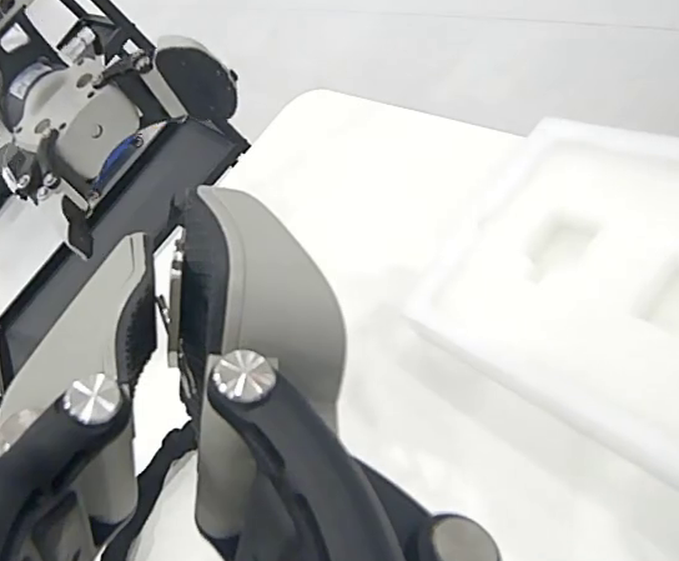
<question>What is the distance between the camera and pixel column 627, row 110?
a: 9.0 feet
b: 4.3 feet
c: 2.1 feet</question>
<answer>b</answer>
<question>Would you say pixel column 350, row 56 or pixel column 121, row 301 is farther from the camera?
a: pixel column 121, row 301
b: pixel column 350, row 56</question>
<answer>b</answer>
<question>How far is pixel column 141, row 452 from pixel column 121, row 301?
a: 1.1 feet
b: 1.9 feet
c: 5.8 feet
d: 3.3 feet</question>
<answer>b</answer>
<question>How far away does pixel column 141, row 452 sit from the point where this was shot?
a: 7.0 feet
b: 2.0 feet
c: 3.8 feet
d: 12.9 feet</question>
<answer>b</answer>
<question>I'd like to know how much farther pixel column 368, row 24 is than pixel column 262, row 552 from where the camera is.
a: 6.3 feet
b: 12.3 feet</question>
<answer>a</answer>
